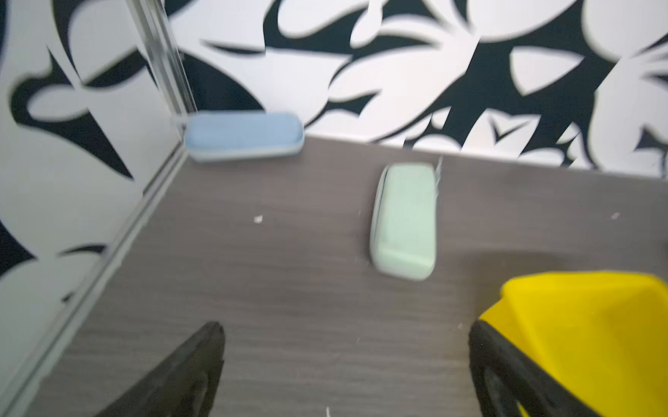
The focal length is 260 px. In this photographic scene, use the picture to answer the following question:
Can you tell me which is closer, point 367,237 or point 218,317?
point 218,317

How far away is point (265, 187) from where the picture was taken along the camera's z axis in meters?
0.375

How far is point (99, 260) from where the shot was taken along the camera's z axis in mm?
318

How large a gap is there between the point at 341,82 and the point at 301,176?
17.4 centimetres

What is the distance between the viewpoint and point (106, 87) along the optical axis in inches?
12.82

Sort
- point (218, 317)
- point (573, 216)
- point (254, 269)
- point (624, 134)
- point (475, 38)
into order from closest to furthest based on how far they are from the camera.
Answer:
1. point (218, 317)
2. point (254, 269)
3. point (475, 38)
4. point (573, 216)
5. point (624, 134)

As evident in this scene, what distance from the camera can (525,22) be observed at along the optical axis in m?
0.355

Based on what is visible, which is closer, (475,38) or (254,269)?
(254,269)

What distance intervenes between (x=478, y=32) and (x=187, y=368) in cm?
48.7

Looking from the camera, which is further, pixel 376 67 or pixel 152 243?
pixel 376 67

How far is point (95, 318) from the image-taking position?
0.257 metres

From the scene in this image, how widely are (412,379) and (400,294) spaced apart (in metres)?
0.077

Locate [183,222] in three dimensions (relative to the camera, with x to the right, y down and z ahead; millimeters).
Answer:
(-190, 16, 328)

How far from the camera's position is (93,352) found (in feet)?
0.789

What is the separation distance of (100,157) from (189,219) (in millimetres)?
135

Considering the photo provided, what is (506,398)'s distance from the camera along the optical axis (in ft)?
0.260

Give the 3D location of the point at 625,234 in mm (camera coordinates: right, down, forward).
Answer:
(457, 38, 391)

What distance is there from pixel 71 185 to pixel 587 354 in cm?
59.7

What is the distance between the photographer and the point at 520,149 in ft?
1.629

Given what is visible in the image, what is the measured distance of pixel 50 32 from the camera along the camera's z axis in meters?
0.261

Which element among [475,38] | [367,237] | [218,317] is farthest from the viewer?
[475,38]

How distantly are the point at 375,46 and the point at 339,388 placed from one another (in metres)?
0.424

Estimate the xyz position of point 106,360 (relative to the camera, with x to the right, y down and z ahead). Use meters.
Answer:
(-0.202, 0.126, 0.238)
